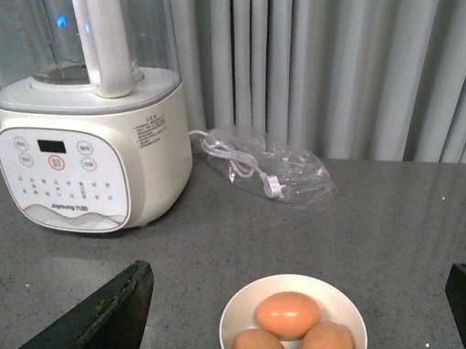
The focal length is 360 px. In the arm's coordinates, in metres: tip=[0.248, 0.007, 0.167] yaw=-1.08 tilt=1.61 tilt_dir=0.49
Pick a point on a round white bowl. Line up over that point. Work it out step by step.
Round white bowl: pixel (229, 318)
Spot straight below the gripper: below the image
Gap right in the image ~ -0.040 m
Gap up in the image ~ 0.141 m
Image right, in the arm's axes = (cos(yaw), sin(yaw)) = (cos(-1.08), sin(-1.08)) = (0.471, -0.882)
Image up, in the arm's axes = (-sin(yaw), cos(yaw)) = (0.882, 0.471)
Move = gap right * image right + gap up * image up = -0.040 * (0.471, -0.882) + 0.141 * (0.882, 0.471) = (0.106, 0.102) m
Goal = tip + move = (0.248, 0.007) + (0.106, 0.102) = (0.354, 0.109) m
Length of the move = sqrt(0.106**2 + 0.102**2) = 0.147 m
Lined up before moving (within 0.02 m)? 0.147 >= 0.02, so no
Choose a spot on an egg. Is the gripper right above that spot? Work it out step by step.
Egg: pixel (288, 314)
Spot straight below the gripper: below the image
Gap right in the image ~ 0.010 m
Gap up in the image ~ 0.146 m
Image right, in the arm's axes = (cos(yaw), sin(yaw)) = (cos(-1.08), sin(-1.08)) = (0.471, -0.882)
Image up, in the arm's axes = (-sin(yaw), cos(yaw)) = (0.882, 0.471)
Move = gap right * image right + gap up * image up = 0.010 * (0.471, -0.882) + 0.146 * (0.882, 0.471) = (0.133, 0.060) m
Goal = tip + move = (0.248, 0.007) + (0.133, 0.060) = (0.381, 0.067) m
Length of the move = sqrt(0.133**2 + 0.060**2) = 0.146 m
Lined up (within 0.02 m)? 0.146 >= 0.02, so no
